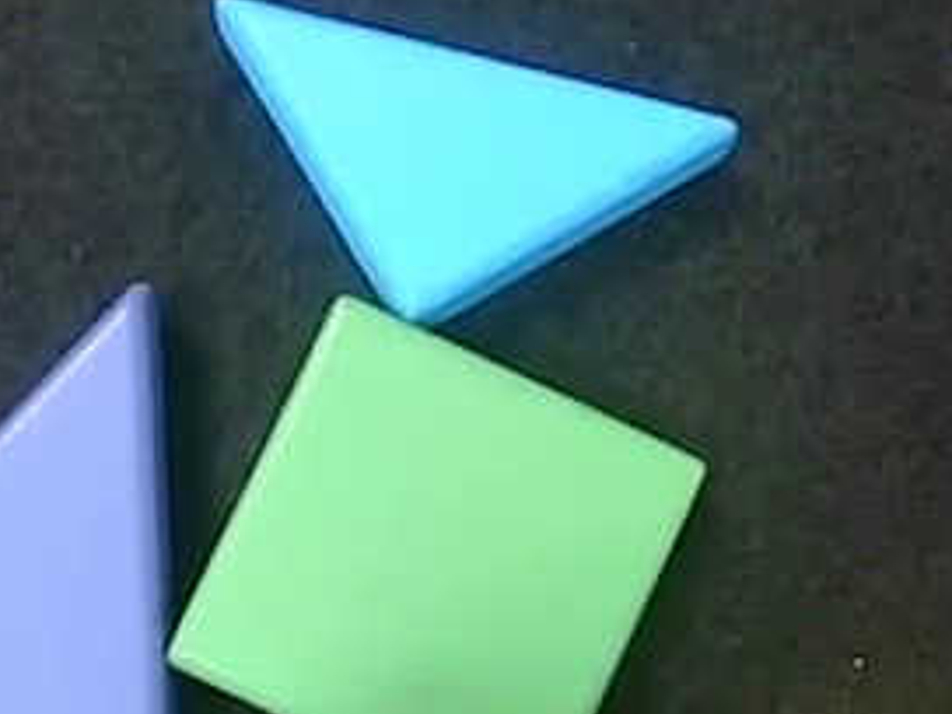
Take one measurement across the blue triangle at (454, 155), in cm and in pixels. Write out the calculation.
True size ≈ 2.3 cm
Edge pixels: (414, 319), (479, 57)
Apparent size = √((479 − 414)² + (319 − 57)²) = 270 px
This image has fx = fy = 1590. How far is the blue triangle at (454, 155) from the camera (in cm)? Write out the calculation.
Depth = focal length × true size ÷ apparent size = 1590 × 2.3 ÷ 270 = 13.5 cm
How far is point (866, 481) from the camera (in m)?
0.142
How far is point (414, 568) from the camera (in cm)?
13.2
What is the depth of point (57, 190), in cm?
14.5
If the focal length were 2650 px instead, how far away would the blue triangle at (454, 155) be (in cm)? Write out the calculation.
Depth = focal length × true size ÷ apparent size = 2650 × 2.3 ÷ 270 = 22.6 cm
